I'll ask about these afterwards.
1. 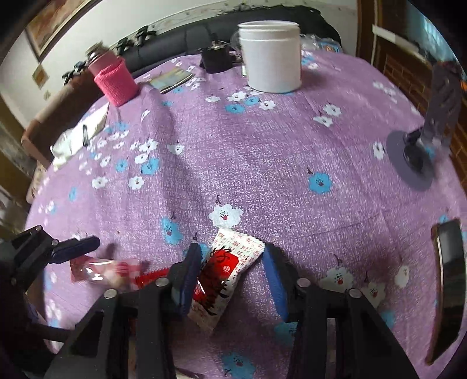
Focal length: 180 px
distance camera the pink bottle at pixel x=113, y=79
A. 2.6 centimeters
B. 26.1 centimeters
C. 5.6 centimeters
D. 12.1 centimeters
B
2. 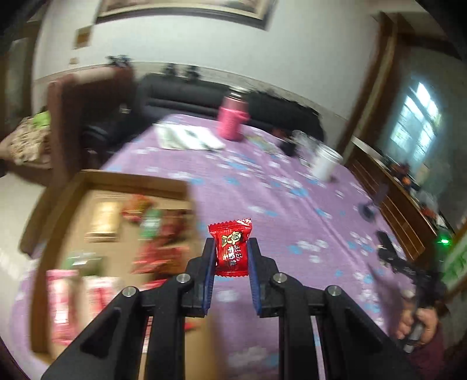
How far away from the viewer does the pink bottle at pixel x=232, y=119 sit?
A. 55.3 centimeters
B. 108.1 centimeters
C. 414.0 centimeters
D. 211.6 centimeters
A
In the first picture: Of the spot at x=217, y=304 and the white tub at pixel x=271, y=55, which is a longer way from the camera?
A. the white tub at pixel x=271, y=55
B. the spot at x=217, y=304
A
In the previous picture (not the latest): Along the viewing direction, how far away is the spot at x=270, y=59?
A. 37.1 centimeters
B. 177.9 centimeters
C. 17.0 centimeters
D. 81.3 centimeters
C
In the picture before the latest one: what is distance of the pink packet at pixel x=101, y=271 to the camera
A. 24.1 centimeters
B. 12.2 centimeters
B
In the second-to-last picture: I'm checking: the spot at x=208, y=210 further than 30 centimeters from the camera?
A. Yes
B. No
B
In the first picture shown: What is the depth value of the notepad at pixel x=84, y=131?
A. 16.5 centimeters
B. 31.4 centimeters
B
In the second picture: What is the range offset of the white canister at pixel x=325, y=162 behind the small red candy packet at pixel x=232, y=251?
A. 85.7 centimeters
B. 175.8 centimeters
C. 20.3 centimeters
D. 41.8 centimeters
D
